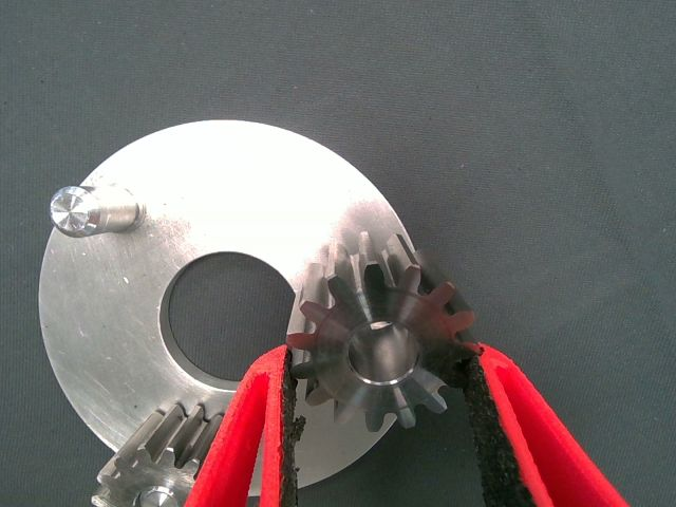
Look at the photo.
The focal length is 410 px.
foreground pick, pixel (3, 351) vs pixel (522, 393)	Pixel (522, 393)
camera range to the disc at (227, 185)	14.0 cm
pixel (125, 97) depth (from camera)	14.3 cm
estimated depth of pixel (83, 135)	14.5 cm
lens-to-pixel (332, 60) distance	14.0 cm
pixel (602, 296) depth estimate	15.1 cm
